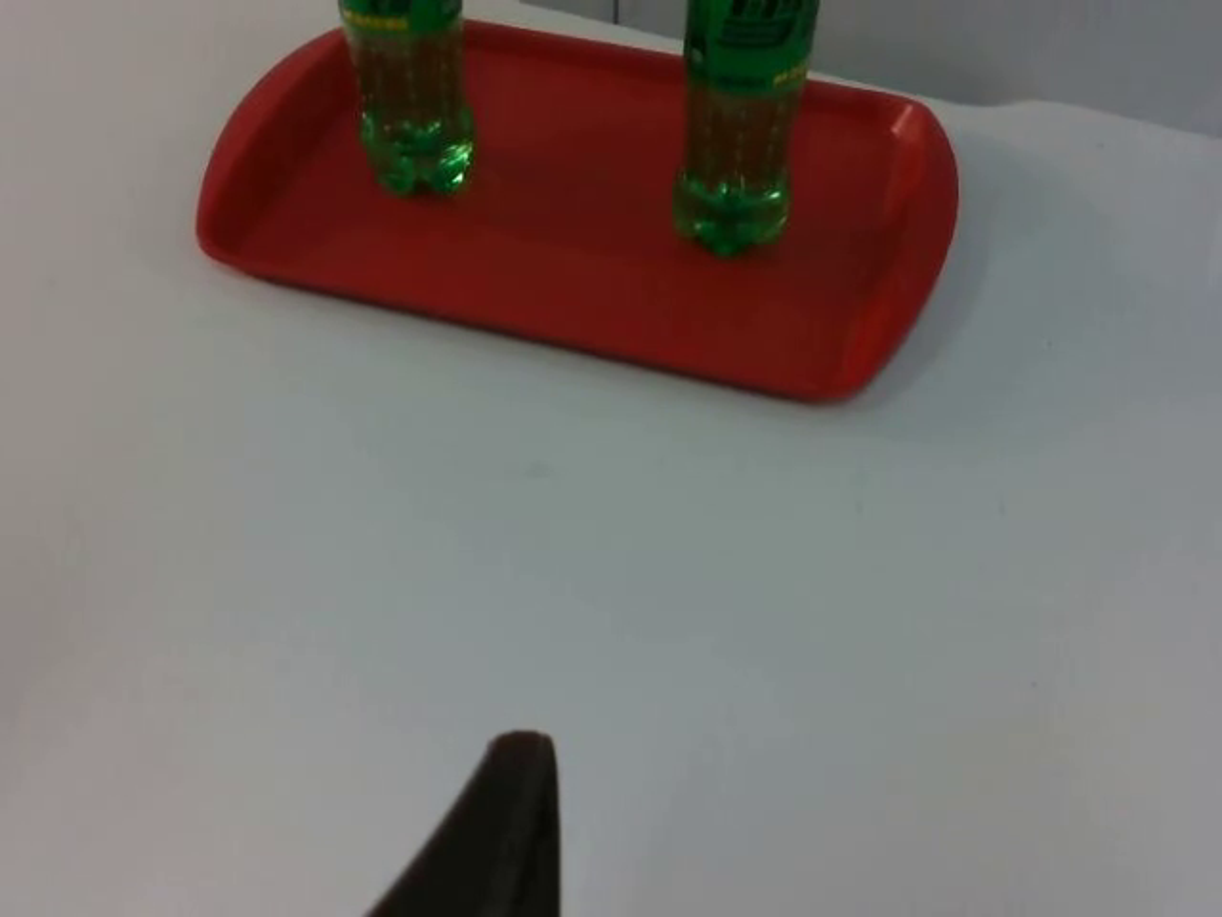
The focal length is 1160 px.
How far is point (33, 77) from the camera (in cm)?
71.3
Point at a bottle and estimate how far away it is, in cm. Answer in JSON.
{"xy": [745, 46], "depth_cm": 51.5}
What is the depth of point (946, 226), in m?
0.597
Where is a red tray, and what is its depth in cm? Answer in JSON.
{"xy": [558, 249], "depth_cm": 60.9}
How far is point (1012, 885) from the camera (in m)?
0.395
